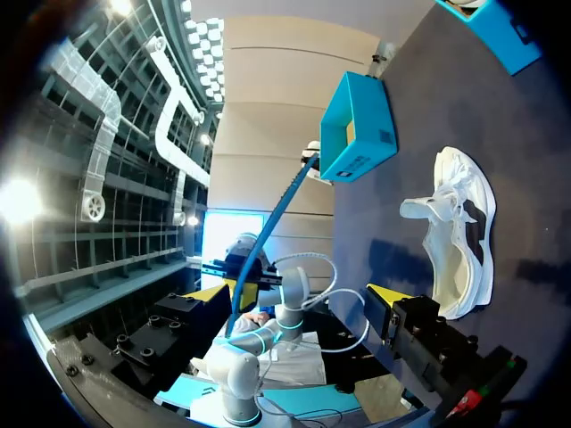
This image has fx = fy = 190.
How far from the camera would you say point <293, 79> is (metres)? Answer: About 1.82 m.
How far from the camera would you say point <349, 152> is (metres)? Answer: About 0.51 m.
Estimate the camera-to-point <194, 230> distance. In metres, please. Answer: About 6.03 m.
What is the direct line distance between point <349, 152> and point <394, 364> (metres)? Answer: About 0.63 m.
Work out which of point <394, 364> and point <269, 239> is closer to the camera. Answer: Point <394, 364>.
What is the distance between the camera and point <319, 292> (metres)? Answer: About 2.15 m.
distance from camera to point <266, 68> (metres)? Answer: About 1.64 m.
